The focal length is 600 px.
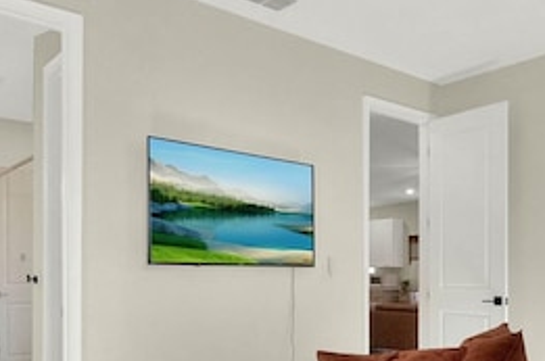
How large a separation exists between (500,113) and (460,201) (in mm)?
717

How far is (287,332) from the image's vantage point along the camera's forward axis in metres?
3.97

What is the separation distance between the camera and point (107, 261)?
10.9 feet

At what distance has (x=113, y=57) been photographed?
351cm

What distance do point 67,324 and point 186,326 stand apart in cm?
68

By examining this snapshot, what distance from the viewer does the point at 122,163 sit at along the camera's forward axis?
3.46 metres

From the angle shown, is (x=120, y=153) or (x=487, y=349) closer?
(x=487, y=349)

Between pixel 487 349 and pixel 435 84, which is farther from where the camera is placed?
pixel 435 84

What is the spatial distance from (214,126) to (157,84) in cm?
41

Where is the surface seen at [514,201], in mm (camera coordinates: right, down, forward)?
(1850, 165, 4459)

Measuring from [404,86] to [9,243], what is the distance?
13.7 feet

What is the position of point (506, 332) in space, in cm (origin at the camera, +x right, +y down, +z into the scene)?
(91, 59, 220)

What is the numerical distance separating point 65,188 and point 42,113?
0.97m

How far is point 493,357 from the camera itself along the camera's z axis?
2.03 meters

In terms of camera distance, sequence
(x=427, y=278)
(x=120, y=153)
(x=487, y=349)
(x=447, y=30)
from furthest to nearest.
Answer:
(x=427, y=278), (x=447, y=30), (x=120, y=153), (x=487, y=349)

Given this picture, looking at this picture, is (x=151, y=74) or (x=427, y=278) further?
(x=427, y=278)

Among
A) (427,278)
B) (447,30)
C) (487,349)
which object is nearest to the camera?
(487,349)

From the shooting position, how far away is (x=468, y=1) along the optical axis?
12.2 feet

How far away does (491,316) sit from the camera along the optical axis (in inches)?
171

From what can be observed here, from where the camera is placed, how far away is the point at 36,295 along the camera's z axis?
4.00m

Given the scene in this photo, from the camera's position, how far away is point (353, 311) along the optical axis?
4.33 m

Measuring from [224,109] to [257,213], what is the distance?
26.6 inches

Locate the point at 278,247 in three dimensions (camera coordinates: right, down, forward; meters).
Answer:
(0.05, 0.45, 3.97)
